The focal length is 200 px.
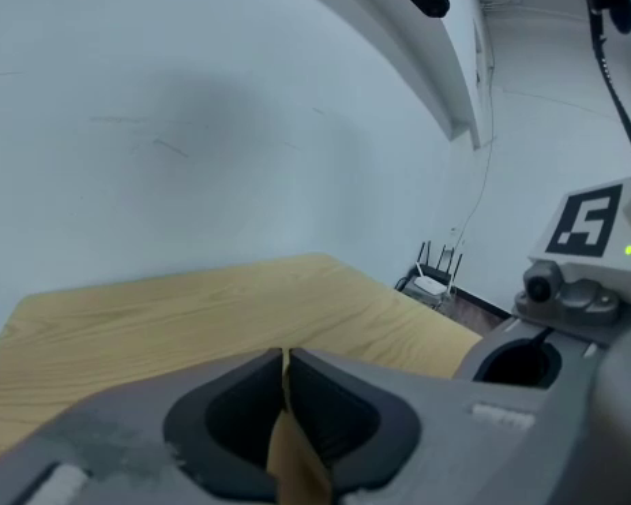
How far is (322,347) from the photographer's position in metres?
0.226

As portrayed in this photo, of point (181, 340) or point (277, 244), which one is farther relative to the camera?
point (277, 244)

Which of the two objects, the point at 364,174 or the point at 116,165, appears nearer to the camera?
the point at 116,165

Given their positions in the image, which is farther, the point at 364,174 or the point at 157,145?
the point at 364,174

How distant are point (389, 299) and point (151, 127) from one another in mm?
448

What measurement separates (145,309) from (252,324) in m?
0.139

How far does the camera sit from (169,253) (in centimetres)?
27.1

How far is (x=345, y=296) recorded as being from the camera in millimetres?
337

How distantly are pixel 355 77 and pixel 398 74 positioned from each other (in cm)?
26.9

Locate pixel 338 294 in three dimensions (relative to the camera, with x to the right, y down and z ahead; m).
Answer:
(0.039, 0.069, 0.342)

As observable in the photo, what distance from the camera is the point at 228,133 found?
0.270 m

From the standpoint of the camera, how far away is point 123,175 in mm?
185

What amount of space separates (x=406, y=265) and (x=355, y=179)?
33.63 inches

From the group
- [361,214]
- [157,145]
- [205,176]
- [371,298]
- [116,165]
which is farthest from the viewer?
[361,214]

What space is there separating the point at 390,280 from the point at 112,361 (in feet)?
3.710

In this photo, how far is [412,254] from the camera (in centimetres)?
122.8

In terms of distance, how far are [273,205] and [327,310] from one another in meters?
0.221

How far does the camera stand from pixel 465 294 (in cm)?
166.8

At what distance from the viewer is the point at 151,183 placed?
0.217m

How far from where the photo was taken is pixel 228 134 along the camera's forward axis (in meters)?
0.271

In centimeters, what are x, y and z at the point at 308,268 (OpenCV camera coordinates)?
(-1.3, 3.2, 41.2)

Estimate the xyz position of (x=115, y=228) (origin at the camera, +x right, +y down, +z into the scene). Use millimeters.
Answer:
(-269, -30, 198)

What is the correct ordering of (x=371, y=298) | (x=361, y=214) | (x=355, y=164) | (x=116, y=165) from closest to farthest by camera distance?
1. (x=116, y=165)
2. (x=371, y=298)
3. (x=355, y=164)
4. (x=361, y=214)
